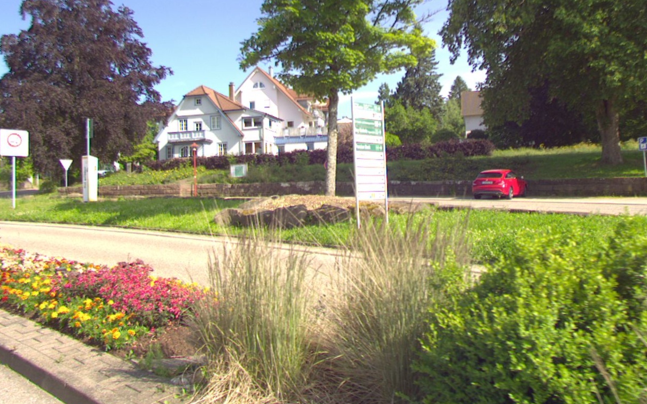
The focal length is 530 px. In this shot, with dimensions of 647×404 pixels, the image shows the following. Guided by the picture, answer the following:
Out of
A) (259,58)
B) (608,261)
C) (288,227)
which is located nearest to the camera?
(608,261)

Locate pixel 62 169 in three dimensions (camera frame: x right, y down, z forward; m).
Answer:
(-19.49, -2.35, 40.32)

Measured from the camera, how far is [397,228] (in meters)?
10.6

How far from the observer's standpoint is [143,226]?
15.1 meters

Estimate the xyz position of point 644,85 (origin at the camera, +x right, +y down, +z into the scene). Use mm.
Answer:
(14736, -5158, 23813)

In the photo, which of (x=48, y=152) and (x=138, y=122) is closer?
(x=48, y=152)

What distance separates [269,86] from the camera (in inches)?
2841

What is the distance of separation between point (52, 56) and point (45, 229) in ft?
91.8

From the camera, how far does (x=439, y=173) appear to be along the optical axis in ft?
111

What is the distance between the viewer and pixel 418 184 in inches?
1286

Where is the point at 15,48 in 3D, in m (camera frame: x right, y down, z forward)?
(-23.65, -11.48, 40.96)

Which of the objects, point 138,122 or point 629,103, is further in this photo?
point 138,122

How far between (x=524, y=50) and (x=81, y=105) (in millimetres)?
31638

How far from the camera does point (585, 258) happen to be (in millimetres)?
7277

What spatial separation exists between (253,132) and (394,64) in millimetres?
41138

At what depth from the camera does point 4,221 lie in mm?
19683

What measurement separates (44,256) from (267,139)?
4601cm

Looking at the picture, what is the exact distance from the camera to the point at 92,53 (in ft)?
140

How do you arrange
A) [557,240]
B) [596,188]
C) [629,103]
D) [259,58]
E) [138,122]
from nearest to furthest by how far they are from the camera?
[557,240]
[259,58]
[596,188]
[629,103]
[138,122]

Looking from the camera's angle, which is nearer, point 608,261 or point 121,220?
point 608,261

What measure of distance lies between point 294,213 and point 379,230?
7.88 feet

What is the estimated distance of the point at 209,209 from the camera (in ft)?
53.3

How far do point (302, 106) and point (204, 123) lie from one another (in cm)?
2113
